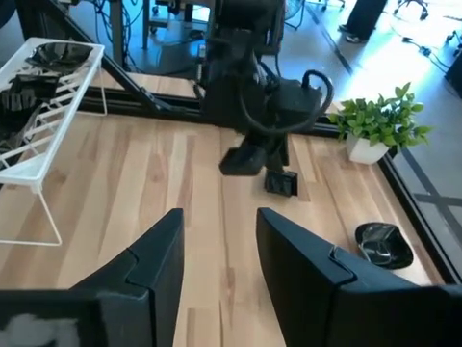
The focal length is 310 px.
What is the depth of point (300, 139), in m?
0.710
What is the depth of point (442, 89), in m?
2.986
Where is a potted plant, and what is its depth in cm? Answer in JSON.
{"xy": [377, 125], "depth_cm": 58.3}
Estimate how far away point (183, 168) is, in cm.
60.0
